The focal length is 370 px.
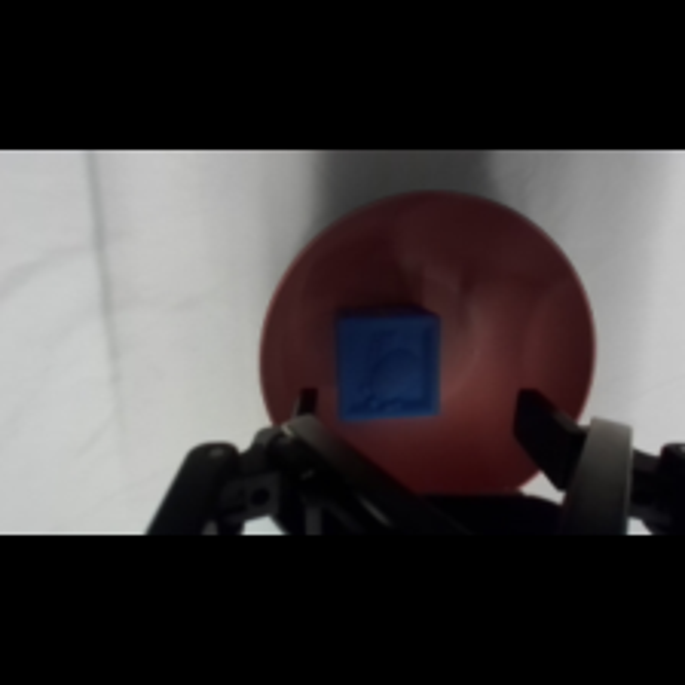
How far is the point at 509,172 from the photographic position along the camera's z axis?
0.768ft

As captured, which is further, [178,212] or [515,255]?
[178,212]

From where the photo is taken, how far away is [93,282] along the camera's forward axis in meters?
0.244

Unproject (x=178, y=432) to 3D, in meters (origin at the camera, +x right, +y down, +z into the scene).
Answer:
(-0.117, 0.061, 0.261)

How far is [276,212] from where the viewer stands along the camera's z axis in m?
0.237

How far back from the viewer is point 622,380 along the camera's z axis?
25.8 centimetres

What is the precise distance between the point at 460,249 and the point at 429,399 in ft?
0.320

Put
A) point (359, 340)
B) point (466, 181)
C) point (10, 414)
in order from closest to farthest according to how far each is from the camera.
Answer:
point (359, 340), point (466, 181), point (10, 414)

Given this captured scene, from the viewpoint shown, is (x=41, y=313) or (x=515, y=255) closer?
(x=515, y=255)

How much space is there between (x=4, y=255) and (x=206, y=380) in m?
0.151

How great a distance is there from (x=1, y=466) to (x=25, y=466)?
17 mm

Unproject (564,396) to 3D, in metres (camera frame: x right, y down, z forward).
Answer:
(0.126, 0.028, 0.211)

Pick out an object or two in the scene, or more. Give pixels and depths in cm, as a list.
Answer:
- blue cube [386,365]: 20.8 cm
- pink bowl [460,307]: 24.8 cm

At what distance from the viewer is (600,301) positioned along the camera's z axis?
248mm

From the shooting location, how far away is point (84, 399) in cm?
25.7

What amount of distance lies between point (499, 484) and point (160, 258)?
251 millimetres

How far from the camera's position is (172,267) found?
24.2 cm

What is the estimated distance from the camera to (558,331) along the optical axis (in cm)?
21.5
